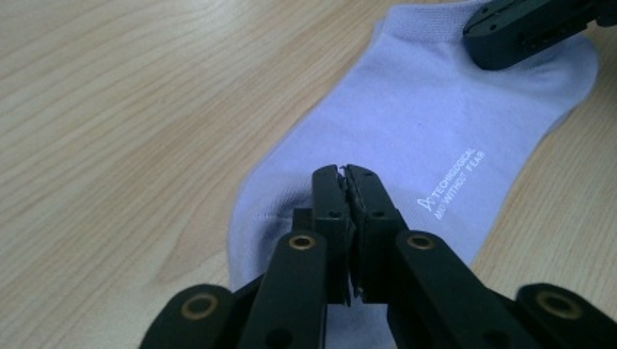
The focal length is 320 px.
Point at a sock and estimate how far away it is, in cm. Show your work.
Pixel: (431, 119)
Edges: (328, 95), (488, 231)
Span in pixels = √((488 − 328)² + (231 − 95)²) = 210 px
Actual span ≈ 8.4 cm
Distance from the camera = focal length × actual span / span in pixels = 320 × 8.4 / 210 = 12.8 cm
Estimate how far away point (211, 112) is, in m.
0.136
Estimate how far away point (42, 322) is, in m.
0.098
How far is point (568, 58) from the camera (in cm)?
15.6
